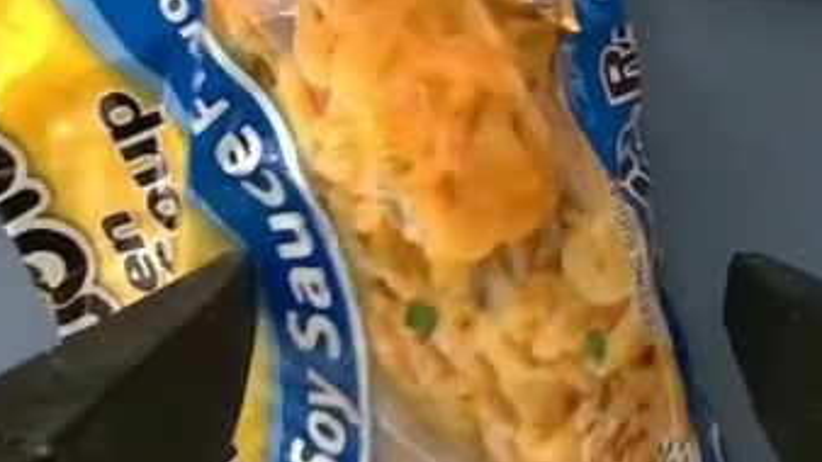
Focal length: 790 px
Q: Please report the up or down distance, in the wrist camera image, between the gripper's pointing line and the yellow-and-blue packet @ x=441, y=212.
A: Up by 1.9 centimeters.
